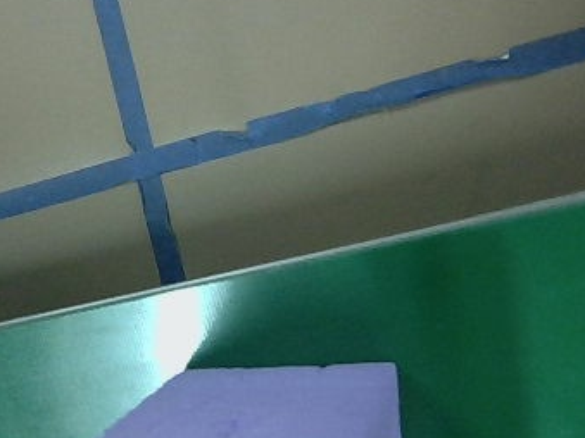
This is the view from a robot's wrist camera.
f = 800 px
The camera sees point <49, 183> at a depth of 0.298 m.
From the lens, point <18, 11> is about 0.294 m away.
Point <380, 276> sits 0.198 m from the camera.
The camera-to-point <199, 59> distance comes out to 0.277 m.
